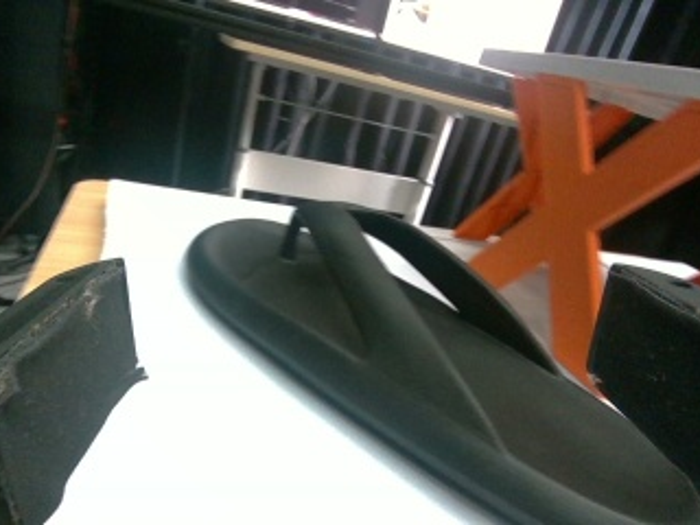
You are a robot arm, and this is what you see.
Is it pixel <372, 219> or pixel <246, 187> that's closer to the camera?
Pixel <372, 219>
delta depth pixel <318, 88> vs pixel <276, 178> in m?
About 0.276 meters
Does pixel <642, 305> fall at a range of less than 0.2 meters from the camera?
Yes
